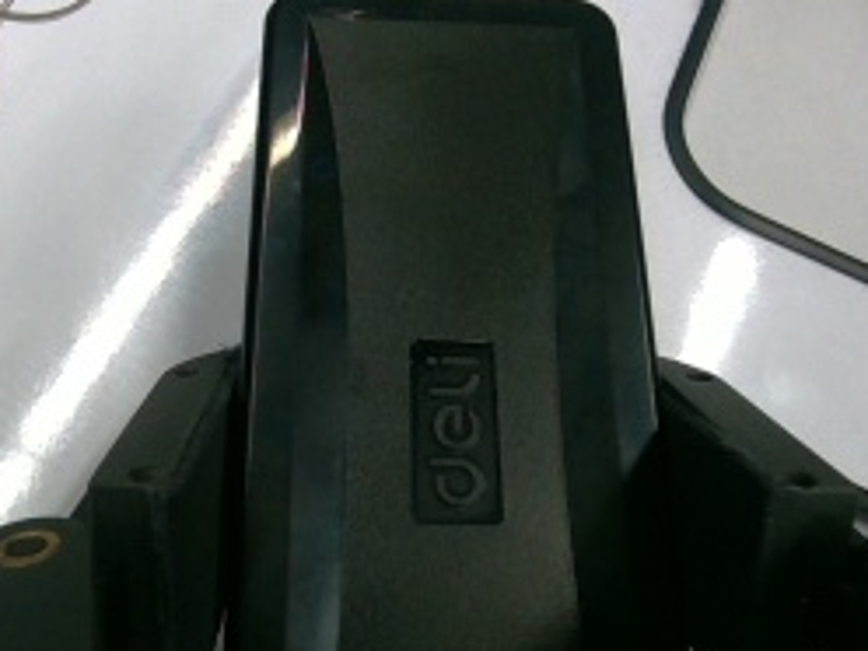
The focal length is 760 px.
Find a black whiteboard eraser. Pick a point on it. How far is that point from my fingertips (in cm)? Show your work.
Where the fingertips would meet: pixel (432, 411), depth ≈ 11.4 cm
Black whiteboard eraser: pixel (439, 397), depth ≈ 7.8 cm
Forward = object depth − fingertip depth = 7.8 − 11.4 = -3.6 cm
Right of the fingertips ≈ -0.2 cm
Down from the fingertips ≈ -0.4 cm
Total distance = √(forward² + right² + down²) = √((-3.6)² + (-0.2)² + (-0.4)²) = 3.6 cm
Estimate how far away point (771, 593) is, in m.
0.065
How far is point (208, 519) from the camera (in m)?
0.074
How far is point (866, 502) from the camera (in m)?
0.118
